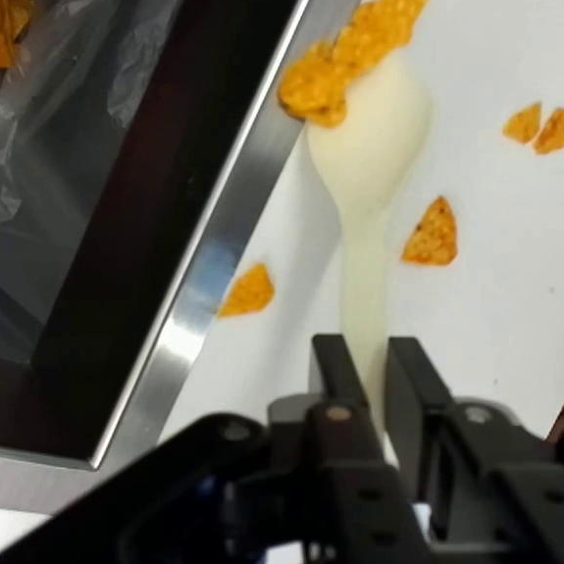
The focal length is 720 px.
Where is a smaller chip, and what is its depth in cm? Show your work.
Position in the image: (250, 294)
Edges: (227, 316), (268, 275)
Size in pixels = sqrt((268 - 227)^2 + (316 - 275)^2) = 58 px
Physical size ≈ 1.8 cm
Depth = focal length * physical size / size in pixels = 720 * 1.8 / 58 = 22.3 cm
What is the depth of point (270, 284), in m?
0.229
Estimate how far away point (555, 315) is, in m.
0.312
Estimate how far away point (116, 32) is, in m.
0.404
